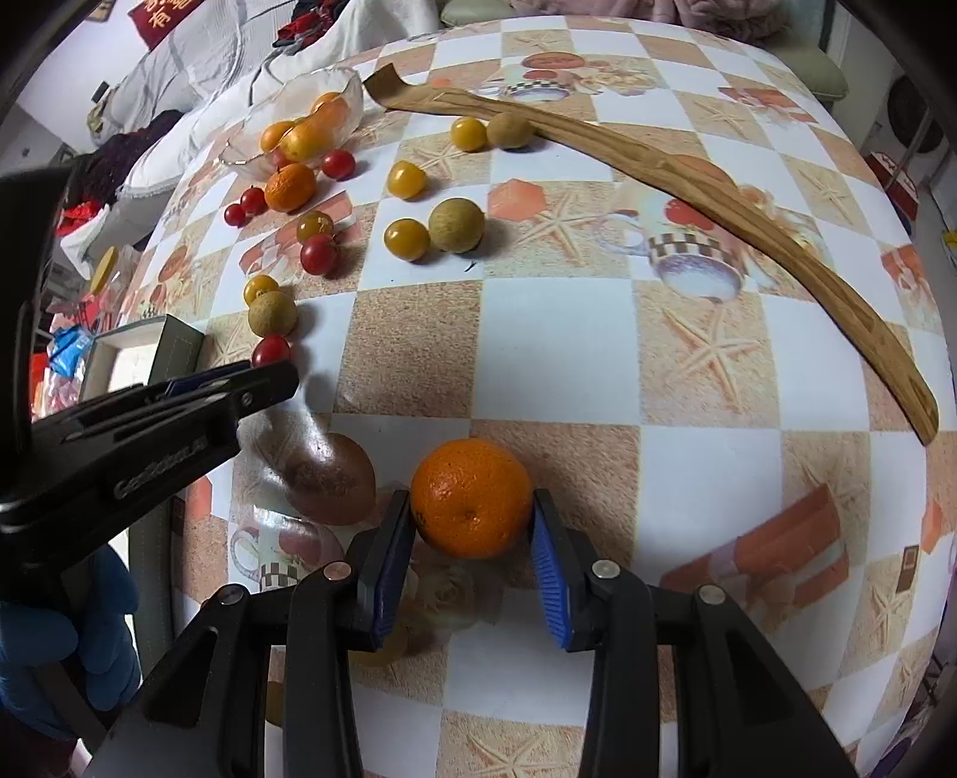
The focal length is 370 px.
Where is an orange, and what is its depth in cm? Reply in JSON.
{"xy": [470, 487], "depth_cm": 10.3}
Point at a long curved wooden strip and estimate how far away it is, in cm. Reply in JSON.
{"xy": [633, 158], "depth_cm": 14.5}
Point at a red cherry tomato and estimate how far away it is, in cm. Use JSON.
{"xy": [270, 349], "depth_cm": 15.5}
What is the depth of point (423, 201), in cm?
17.9
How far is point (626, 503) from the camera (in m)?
0.12
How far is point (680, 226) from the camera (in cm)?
14.1
